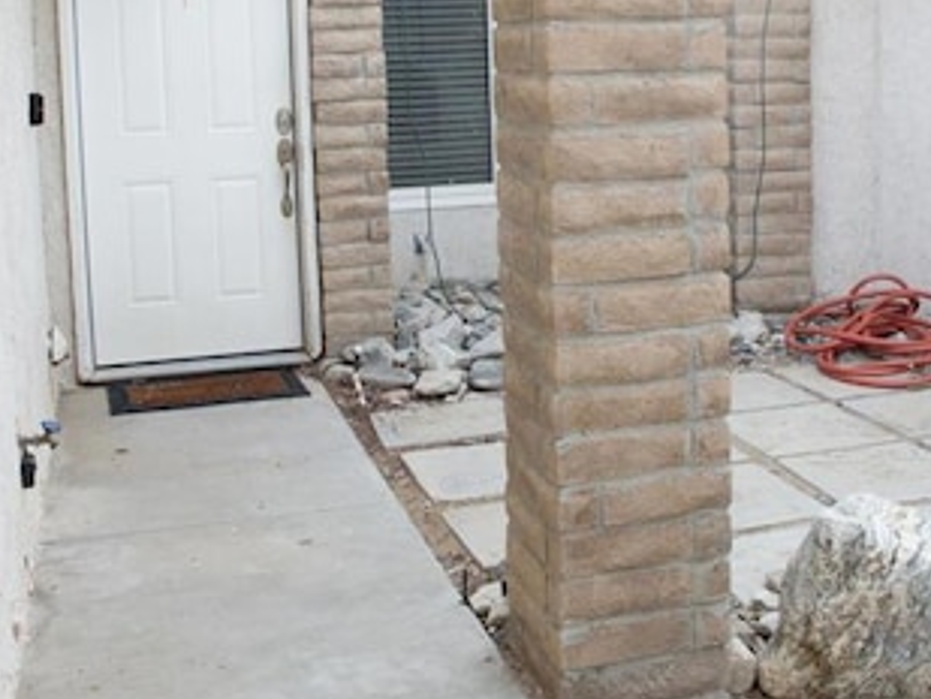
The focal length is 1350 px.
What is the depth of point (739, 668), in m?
3.15
